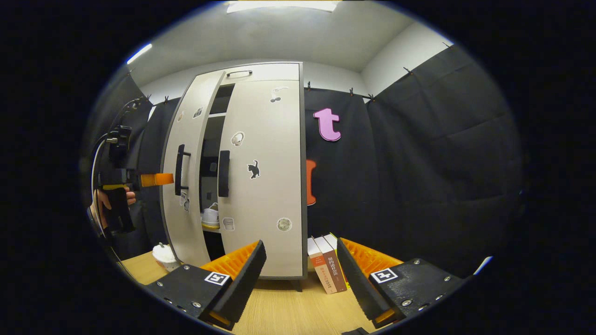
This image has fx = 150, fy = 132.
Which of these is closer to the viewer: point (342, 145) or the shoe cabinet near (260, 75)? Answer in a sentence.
Of point (342, 145) and the shoe cabinet near (260, 75), the one in front from the camera's view is the shoe cabinet near (260, 75).
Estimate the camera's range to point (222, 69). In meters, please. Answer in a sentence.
The range from the camera to point (222, 69) is 0.481 meters.
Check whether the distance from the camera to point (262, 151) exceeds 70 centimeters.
no
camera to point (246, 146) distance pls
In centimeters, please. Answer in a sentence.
The distance from the camera to point (246, 146) is 42.9 centimeters.
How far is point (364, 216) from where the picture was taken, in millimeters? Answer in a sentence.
From where the picture was taken, point (364, 216) is about 919 millimeters away.
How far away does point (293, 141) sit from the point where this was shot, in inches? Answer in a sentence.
In this image, the depth of point (293, 141) is roughly 17.6 inches.
